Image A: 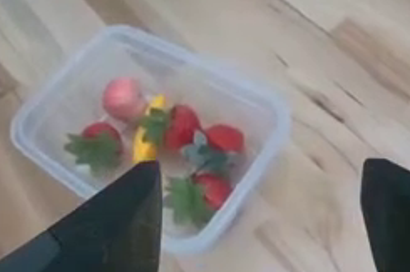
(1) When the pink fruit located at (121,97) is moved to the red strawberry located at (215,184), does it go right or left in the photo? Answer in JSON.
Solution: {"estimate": "right"}
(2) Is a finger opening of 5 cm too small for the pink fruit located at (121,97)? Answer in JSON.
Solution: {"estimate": false}
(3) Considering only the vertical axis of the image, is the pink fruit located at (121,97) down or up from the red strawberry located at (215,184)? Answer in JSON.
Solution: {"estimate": "up"}
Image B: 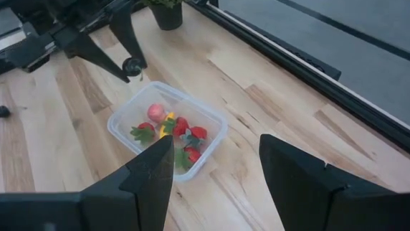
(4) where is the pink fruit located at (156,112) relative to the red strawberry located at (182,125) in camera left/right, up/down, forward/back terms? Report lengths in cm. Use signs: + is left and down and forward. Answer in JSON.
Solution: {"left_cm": 4.6, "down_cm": -2.0, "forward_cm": 2.7}
